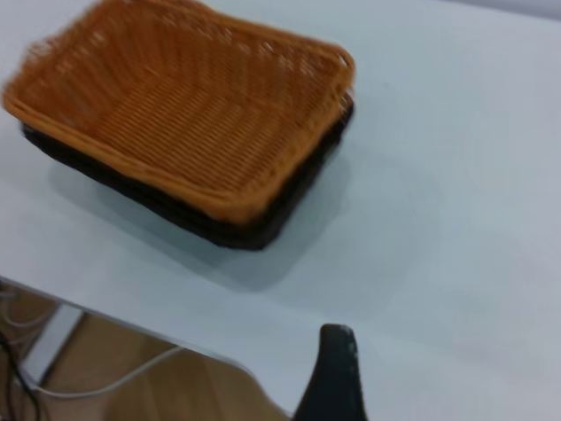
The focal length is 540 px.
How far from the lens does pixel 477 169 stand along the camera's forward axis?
58.6cm

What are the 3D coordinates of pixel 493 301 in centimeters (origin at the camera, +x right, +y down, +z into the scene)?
(19.7, 8.5, 50.3)

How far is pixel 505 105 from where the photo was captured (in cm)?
63.4

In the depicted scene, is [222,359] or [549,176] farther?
[549,176]

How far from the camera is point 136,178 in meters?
0.468

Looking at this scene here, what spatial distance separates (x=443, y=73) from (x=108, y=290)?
0.465m

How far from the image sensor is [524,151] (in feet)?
1.957

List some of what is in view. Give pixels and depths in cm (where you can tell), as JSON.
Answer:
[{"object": "cable", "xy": [128, 377]}, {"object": "brown basket", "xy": [185, 113], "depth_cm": 59.7}]

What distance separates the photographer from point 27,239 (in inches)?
22.29

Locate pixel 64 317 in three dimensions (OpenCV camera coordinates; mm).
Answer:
(-559, 278, 1400)

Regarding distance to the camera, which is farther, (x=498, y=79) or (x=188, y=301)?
(x=498, y=79)

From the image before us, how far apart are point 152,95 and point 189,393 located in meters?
0.879

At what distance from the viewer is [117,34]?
59.8 cm

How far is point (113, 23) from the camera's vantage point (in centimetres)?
59.1

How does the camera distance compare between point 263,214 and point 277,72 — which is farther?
point 277,72

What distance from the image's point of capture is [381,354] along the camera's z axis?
480 mm

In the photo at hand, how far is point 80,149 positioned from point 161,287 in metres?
0.151

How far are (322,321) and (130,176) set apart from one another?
0.216 m
